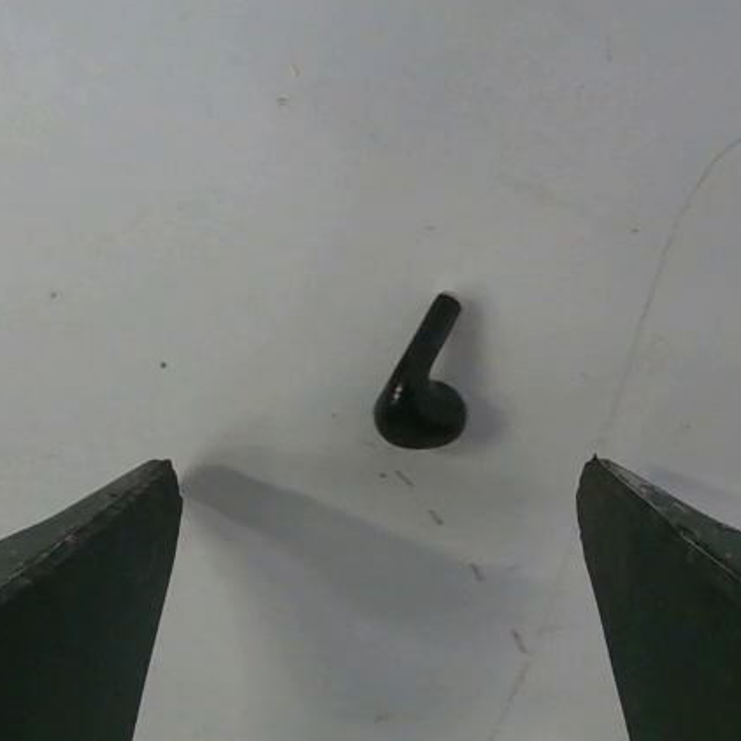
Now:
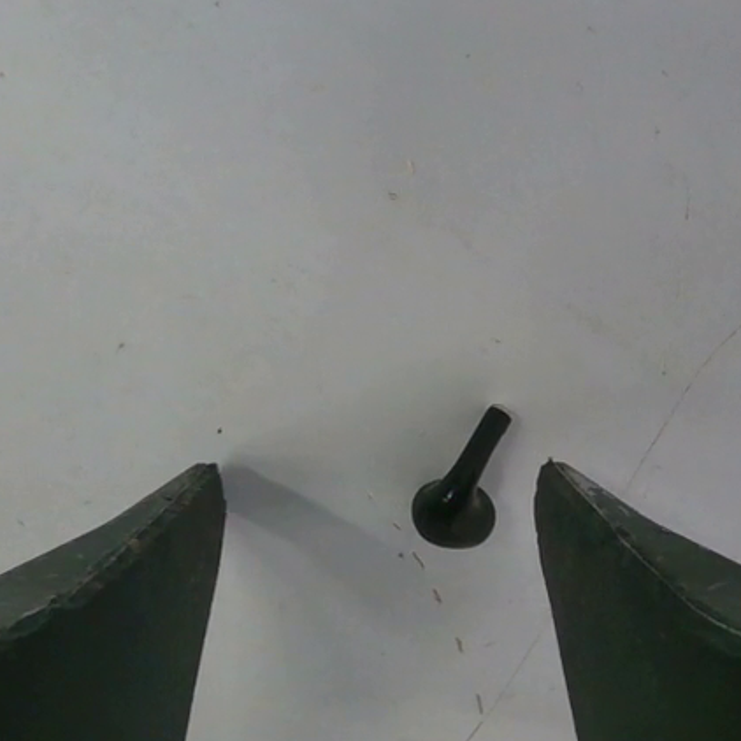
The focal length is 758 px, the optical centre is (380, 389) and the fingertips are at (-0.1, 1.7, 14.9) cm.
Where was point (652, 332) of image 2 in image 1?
[606, 189]
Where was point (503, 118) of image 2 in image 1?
[377, 3]
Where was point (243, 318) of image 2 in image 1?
[162, 249]
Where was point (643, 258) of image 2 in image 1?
[573, 112]
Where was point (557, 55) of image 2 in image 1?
out of view
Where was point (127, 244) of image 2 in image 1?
[38, 198]
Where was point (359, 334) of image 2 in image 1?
[281, 245]
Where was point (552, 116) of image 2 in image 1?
out of view
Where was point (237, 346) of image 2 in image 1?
[163, 278]
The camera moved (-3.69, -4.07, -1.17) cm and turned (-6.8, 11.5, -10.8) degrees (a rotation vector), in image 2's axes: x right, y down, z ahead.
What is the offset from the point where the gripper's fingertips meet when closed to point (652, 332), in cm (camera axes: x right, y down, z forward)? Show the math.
Match in image 1: (606, 189)
Lens distortion: small
Corrected for the turn = (606, 189) rotated by (6.8, -11.5, 10.8) degrees = (494, 133)
Shift in y = 133 − 332 = -199 px
Pixels from centre = 133 − 389 = -256 px
Depth = (focal length × move down − pixels from centre × move ahead) / shift = (758 × (-4.07) − (-256) × (-1.17)) / (-199) = (-3085.06 − 299.52) / (-199) = -3384.58 / (-199) = 17.0 cm
Right of the camera = (x − centre x) × depth / focal length = (652 − 380) × 17.0 / 758 = 6.1 cm
Down from the camera = (y − centre y) × depth / focal length = (332 − 389) × 17.0 / 758 = -1.3 cm
Offset = (right, down, depth) − fingertips = (6.1, -1.3, 17.0) − (-0.1, 1.7, 14.9) = (6.2, -3.0, 2.1) cm
Between the fingers? no
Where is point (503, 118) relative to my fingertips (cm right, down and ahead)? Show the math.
Match in image 1: (377, 3)
Lens distortion: small
Corrected for the turn = (377, 3) rotated by (6.8, -11.5, 10.8) degrees = (306, -131)
Shift in y = -131 − 118 = -249 px
Pixels from centre = -131 − 389 = -520 px
Depth = (focal length × move down − pixels from centre × move ahead) / shift = (758 × (-4.07) − (-520) × (-1.17)) / (-249) = (-3085.06 − 608.4) / (-249) = -3693.46 / (-249) = 14.8 cm
Right of the camera = (x − centre x) × depth / focal length = (503 − 380) × 14.8 / 758 = 2.4 cm
Down from the camera = (y − centre y) × depth / focal length = (118 − 389) × 14.8 / 758 = -5.3 cm
Offset = (right, down, depth) − fingertips = (2.4, -5.3, 14.8) − (-0.1, 1.7, 14.9) = (2.5, -7.0, -0.1) cm
Between the fingers? no
